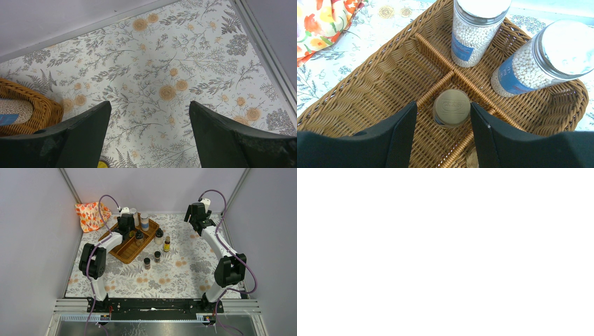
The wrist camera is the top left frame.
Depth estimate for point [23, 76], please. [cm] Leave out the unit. 41.4
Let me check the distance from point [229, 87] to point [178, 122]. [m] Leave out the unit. 0.150
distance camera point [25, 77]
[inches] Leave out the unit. 16.3
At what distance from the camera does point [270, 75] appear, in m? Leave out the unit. 0.371
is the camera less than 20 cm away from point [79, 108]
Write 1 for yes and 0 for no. 0
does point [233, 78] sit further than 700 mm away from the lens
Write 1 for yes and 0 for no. 0
